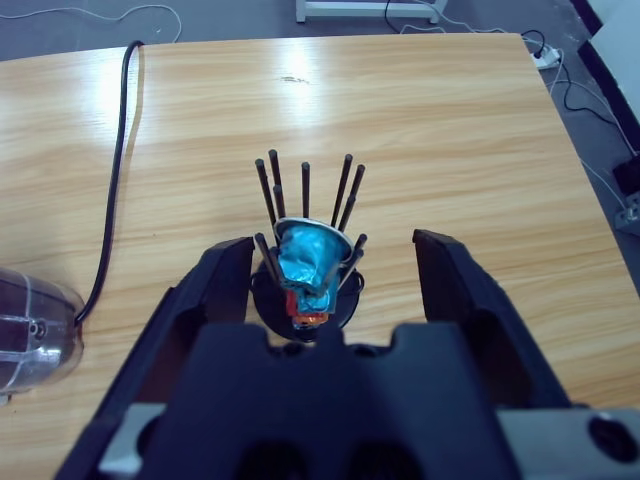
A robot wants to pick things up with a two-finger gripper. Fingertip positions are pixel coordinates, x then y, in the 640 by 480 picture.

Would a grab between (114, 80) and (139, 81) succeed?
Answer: Yes

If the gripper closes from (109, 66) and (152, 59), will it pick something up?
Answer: Yes

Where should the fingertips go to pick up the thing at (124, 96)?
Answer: [[115, 79], [139, 79]]

